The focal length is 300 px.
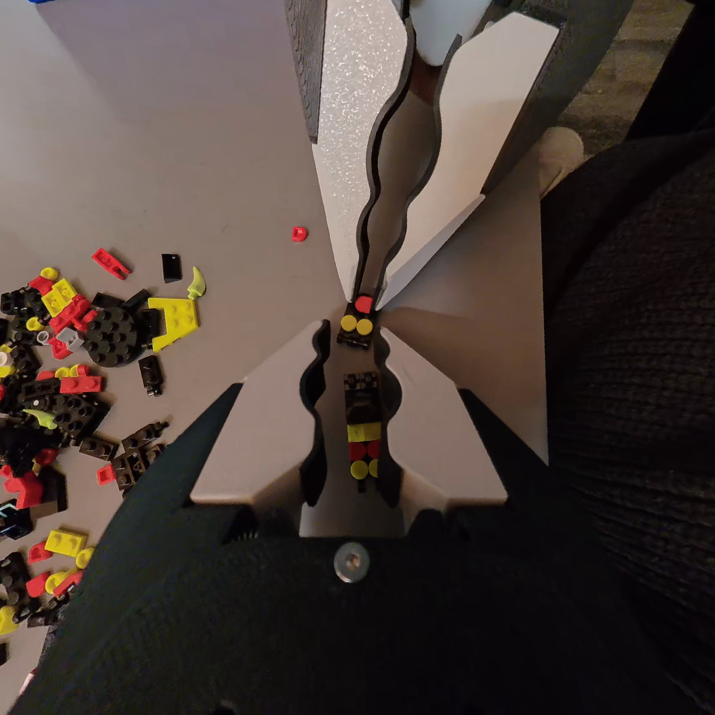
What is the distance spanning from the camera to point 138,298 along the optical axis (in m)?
0.163

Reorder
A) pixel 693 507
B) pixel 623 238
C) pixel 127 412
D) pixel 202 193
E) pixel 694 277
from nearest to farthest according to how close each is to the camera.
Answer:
pixel 693 507, pixel 694 277, pixel 623 238, pixel 127 412, pixel 202 193

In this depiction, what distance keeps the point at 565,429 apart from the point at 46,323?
0.874 feet

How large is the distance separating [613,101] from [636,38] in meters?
0.314

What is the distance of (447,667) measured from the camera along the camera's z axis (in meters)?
0.040

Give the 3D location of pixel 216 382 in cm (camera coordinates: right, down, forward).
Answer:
(-7.4, 1.3, 15.6)

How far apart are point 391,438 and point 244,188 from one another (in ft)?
0.587

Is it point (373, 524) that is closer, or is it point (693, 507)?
point (693, 507)

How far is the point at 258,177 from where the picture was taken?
0.600 ft

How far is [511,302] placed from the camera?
0.156m

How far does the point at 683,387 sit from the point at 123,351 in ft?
0.757

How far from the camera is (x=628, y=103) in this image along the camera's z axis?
102.4cm

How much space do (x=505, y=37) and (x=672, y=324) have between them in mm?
104

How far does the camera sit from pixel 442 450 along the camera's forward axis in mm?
74

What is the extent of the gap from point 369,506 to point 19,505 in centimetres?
16.0

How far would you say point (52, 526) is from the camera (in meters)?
0.144

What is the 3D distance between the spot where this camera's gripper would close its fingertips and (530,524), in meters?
0.110

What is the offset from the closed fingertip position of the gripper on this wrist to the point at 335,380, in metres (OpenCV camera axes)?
(-0.011, 0.026, 0.000)

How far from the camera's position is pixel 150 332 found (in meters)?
0.160

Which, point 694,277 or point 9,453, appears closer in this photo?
point 694,277

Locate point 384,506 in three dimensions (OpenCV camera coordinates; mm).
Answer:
(12, 69, 138)

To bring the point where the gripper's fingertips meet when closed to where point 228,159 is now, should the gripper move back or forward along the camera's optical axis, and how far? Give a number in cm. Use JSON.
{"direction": "forward", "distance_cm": 3.4}

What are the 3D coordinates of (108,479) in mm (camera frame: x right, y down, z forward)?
(-122, 60, 147)

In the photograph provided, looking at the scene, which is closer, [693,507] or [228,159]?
[693,507]

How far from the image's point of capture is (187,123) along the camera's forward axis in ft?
0.640

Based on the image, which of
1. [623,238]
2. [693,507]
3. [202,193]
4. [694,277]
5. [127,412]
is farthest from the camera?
[202,193]

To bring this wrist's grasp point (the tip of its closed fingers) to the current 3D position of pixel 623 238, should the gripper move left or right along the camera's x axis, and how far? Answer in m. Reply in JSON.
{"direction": "right", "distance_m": 0.116}
